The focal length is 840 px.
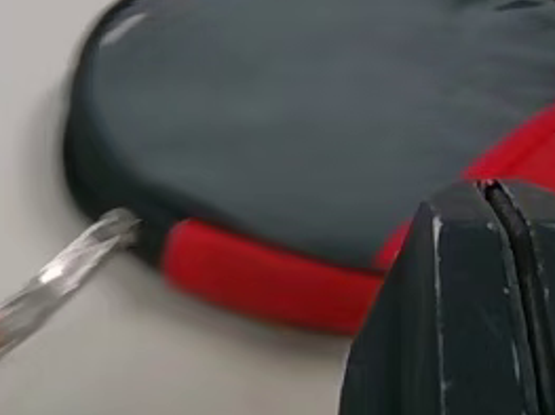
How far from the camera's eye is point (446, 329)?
6.5 cm

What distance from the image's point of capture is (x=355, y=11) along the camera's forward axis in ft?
0.932

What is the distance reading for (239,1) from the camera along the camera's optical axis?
0.964ft

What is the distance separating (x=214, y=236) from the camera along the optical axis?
8.24 inches

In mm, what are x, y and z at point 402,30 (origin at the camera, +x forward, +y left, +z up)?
(273, -41, 59)

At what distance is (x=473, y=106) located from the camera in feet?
0.793

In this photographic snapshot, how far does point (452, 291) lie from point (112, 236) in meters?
0.168

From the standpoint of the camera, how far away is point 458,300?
67 mm

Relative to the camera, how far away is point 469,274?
0.070 meters

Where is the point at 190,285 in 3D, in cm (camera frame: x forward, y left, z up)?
(21.4, 2.1, -1.9)

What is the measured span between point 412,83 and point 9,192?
0.123 m

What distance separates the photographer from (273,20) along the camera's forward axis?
0.283 m

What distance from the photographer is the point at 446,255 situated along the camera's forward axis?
2.83 inches

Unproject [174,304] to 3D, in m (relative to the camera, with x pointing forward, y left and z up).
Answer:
(0.216, 0.025, -0.024)

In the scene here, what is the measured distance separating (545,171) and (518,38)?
81 millimetres
